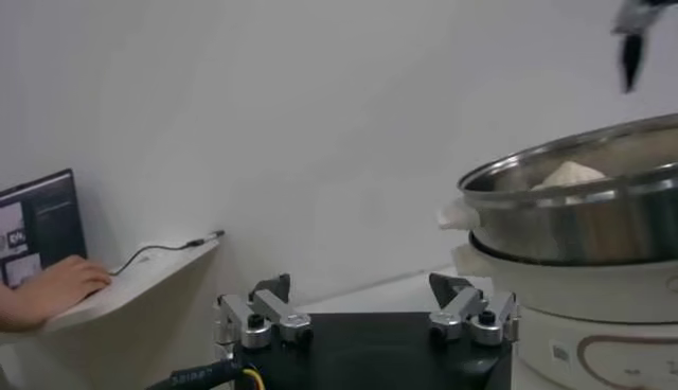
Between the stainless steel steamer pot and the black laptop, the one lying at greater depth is the black laptop.
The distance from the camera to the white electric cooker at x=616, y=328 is 28.6 cm.
